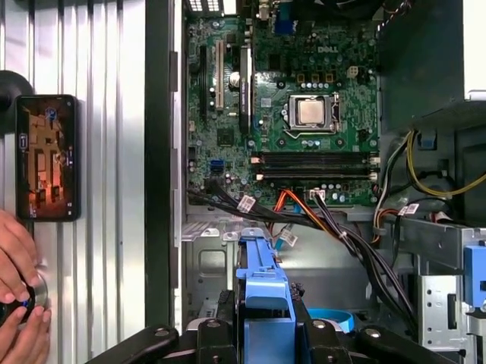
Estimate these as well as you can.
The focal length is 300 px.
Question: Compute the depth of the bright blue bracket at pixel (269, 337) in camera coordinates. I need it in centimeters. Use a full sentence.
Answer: Relative to the camera, the bright blue bracket at pixel (269, 337) sits at a depth of 11.6cm.

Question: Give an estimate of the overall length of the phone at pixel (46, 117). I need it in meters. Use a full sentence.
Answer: The overall length of the phone at pixel (46, 117) works out to 0.164m.

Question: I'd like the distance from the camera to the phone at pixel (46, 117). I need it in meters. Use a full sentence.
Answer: The z-distance from the camera to the phone at pixel (46, 117) is 0.386m.

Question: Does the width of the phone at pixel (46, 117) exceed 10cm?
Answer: no

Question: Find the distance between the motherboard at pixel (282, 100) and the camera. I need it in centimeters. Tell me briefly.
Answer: The motherboard at pixel (282, 100) is at a depth of 38.4cm.

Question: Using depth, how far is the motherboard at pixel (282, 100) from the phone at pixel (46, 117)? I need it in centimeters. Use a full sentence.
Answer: The distance from the motherboard at pixel (282, 100) to the phone at pixel (46, 117) is 30.7cm.

